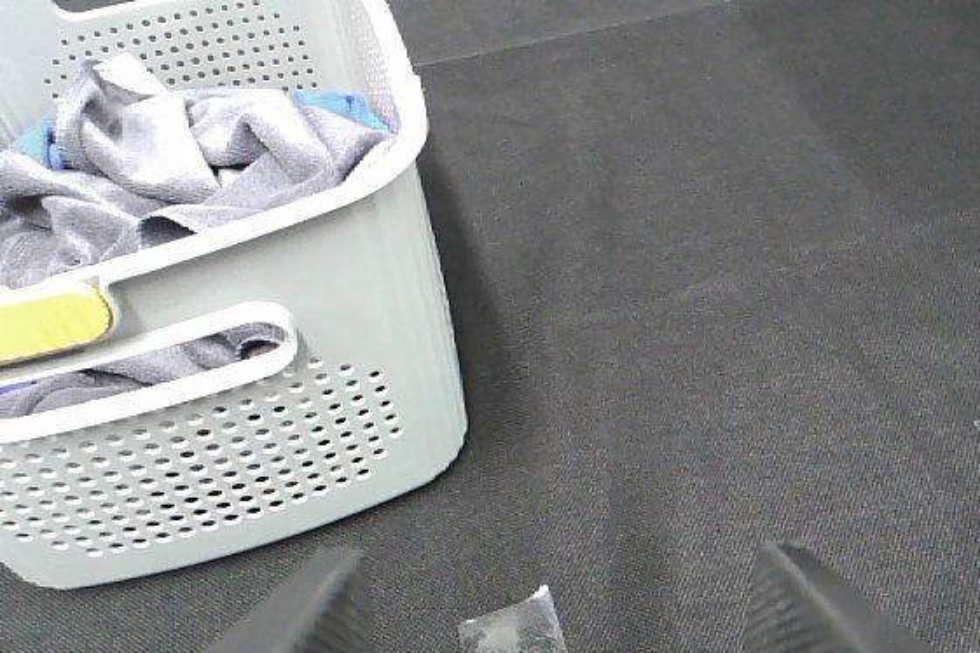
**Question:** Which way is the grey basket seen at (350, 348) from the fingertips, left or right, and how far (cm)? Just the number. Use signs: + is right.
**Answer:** -7.9

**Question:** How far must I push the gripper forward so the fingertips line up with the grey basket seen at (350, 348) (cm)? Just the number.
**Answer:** 22.6

